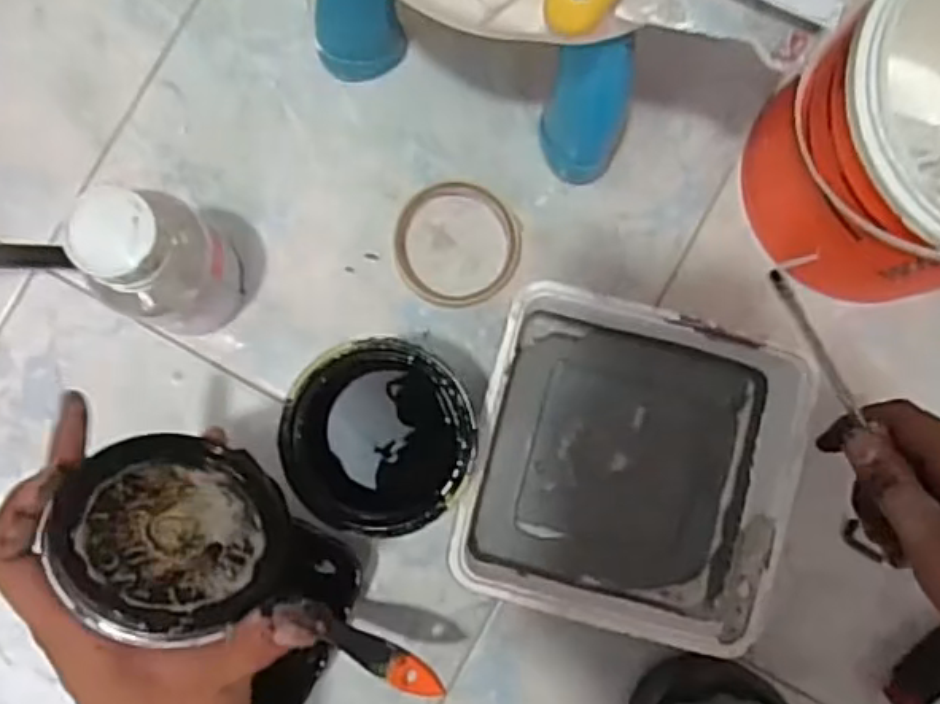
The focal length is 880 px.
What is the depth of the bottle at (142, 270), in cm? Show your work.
Edge pixels: (68, 213), (244, 302)
True size ≈ 11.8 cm
Size in pixels = √((244 - 68)² + (302 - 213)²) = 197 px
Depth = focal length × true size / size in pixels = 880 × 11.8 / 197 = 52.7 cm
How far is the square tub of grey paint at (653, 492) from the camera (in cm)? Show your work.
Edge pixels: (480, 421), (793, 505)
True size ≈ 21.0 cm
Size in pixels = √((793 - 480)² + (505 - 421)²) = 324 px
Depth = focal length × true size / size in pixels = 880 × 21.0 / 324 = 57.0 cm
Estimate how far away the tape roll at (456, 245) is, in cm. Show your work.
Edge pixels: (392, 245), (522, 245)
True size ≈ 8.8 cm
Size in pixels = 522 - 392 = 130 px
Depth = focal length × true size / size in pixels = 880 × 8.8 / 130 = 59.6 cm
